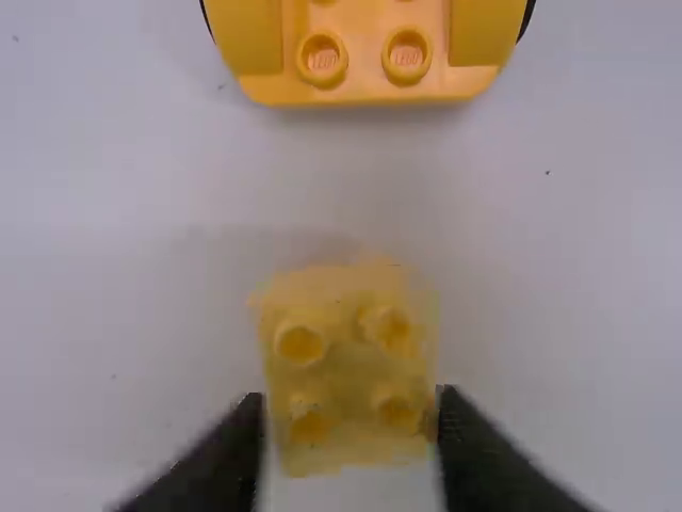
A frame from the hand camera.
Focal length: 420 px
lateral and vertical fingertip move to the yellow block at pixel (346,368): 0.1 cm to the left / 1.8 cm up.
